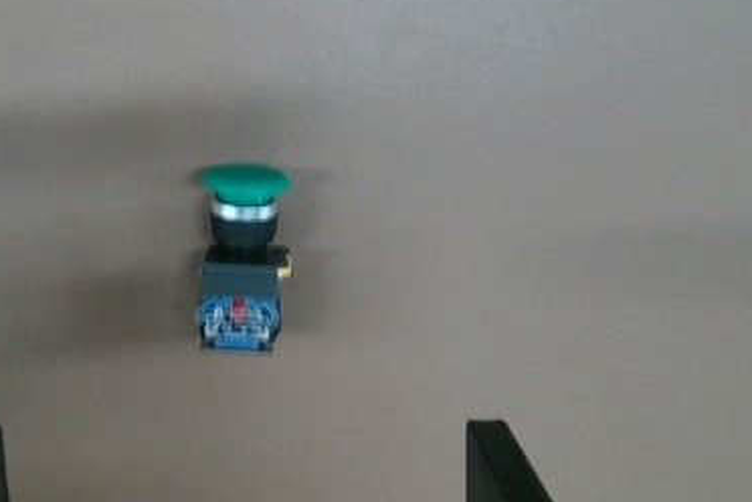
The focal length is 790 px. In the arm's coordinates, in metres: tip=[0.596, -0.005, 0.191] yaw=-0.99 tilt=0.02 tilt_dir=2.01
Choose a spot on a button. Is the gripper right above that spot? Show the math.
Button: pixel (245, 258)
Going straight down, the gripper lands at: (266, 245)
Offset right in the image ≈ -0.009 m
Offset up in the image ≈ -0.005 m
Image right, in the arm's axes = (cos(yaw), sin(yaw)) = (cos(-0.99), sin(-0.99)) = (0.549, -0.836)
Image up, in the arm's axes = (-sin(yaw), cos(yaw)) = (0.836, 0.549)
Move = offset right * image right + offset up * image up = -0.009 * (0.549, -0.836) + (-0.005) * (0.836, 0.549) = (-0.009, 0.005) m
Goal = tip + move = (0.596, -0.005) + (-0.009, 0.005) = (0.587, 0.000) m
Length of the move = sqrt((-0.009)^2 + 0.005^2) = 0.010 m
Lined up (within 0.02 m)? 0.010 < 0.02, so yes
